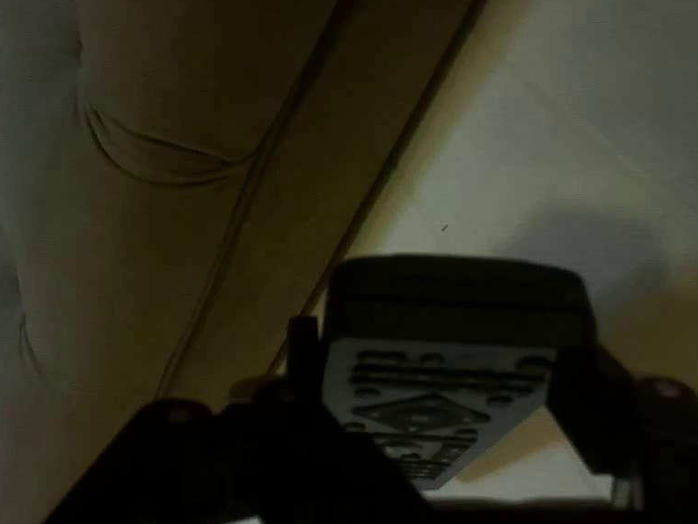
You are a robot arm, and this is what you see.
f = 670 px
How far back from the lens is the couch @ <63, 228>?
13.6in
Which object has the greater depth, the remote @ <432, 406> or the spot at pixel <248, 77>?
the spot at pixel <248, 77>
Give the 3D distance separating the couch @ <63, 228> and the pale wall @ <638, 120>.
10.8in
